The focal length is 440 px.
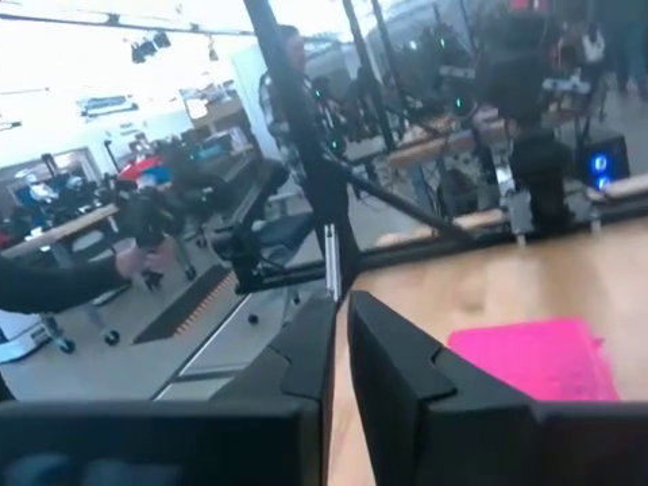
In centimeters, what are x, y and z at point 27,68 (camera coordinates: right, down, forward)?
(-298.3, -176.1, 418.7)

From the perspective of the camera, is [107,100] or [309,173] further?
[107,100]

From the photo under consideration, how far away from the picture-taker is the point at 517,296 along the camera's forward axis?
0.596 m

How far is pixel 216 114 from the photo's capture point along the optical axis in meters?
5.138

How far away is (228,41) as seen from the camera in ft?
16.287

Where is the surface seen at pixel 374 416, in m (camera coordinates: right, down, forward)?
(0.010, 0.035, 0.088)

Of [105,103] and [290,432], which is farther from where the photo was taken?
[105,103]

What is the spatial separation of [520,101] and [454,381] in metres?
0.542

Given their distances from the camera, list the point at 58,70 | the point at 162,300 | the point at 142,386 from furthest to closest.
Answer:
the point at 58,70 → the point at 162,300 → the point at 142,386

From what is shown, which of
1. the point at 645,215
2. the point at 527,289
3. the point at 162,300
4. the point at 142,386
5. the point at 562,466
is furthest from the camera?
the point at 162,300

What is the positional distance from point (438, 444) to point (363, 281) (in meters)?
0.772

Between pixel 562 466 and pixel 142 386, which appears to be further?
pixel 142 386

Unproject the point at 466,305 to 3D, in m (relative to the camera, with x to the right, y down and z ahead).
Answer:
(0.197, 0.087, 0.617)

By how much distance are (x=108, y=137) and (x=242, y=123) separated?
4.994 feet

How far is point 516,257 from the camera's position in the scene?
70.2cm

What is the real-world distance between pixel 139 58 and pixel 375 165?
3.995m

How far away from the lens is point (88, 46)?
4495 mm

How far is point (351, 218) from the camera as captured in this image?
891 millimetres

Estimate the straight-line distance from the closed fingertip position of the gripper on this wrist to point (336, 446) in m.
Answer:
0.384

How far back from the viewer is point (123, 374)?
8.823 ft

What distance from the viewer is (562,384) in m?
0.341

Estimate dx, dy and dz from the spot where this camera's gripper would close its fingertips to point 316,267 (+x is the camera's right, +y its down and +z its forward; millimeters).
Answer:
(-21, 34, 799)

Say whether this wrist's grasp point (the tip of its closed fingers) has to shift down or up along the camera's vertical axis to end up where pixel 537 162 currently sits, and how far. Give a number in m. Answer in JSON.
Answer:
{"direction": "up", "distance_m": 0.142}

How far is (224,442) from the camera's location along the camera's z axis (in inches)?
1.34

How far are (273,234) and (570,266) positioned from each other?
200.6cm

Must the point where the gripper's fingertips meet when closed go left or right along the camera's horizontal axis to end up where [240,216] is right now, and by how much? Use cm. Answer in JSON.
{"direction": "left", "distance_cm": 18.1}

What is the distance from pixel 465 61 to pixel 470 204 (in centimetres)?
245.4
